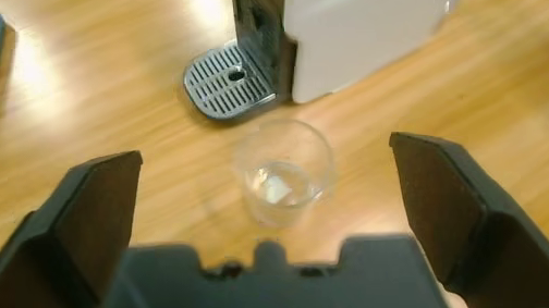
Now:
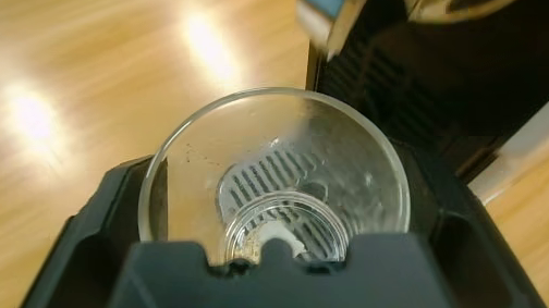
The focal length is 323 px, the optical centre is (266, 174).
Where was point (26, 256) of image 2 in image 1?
[79, 107]
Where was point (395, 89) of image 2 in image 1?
[261, 4]
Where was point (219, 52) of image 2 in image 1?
out of view
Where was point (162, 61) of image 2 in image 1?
out of view
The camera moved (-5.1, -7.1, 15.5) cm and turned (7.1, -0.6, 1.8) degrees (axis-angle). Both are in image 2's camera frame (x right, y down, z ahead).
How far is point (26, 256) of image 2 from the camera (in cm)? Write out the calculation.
Match in image 1: (79, 107)
Lens distortion: small
Corrected for the turn = (79, 107) rotated by (-7.1, 0.6, -1.8) degrees = (85, 154)
Disparity in y = 154 - 256 = -102 px
Pixels from centre = 154 - 174 = -20 px
Depth = (focal length * move down - pixels from centre * move ahead) / disparity = (323 * (-7.1) - (-20) * 15.5) / (-102) = (-2293.3 - (-310)) / (-102) = -1983.3 / (-102) = 19.4 cm
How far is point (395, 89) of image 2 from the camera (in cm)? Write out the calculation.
Match in image 1: (261, 4)
Lens distortion: small
Corrected for the turn = (261, 4) rotated by (-7.1, 0.6, -1.8) degrees = (260, 52)
Disparity in x = 260 - 395 = -135 px
Pixels from centre = 260 - 266 = -6 px
Depth = (focal length * move right - pixels from centre * move ahead) / disparity = (323 * (-5.1) - (-6) * 15.5) / (-135) = (-1647.3 - (-93)) / (-135) = -1554.3 / (-135) = 11.5 cm
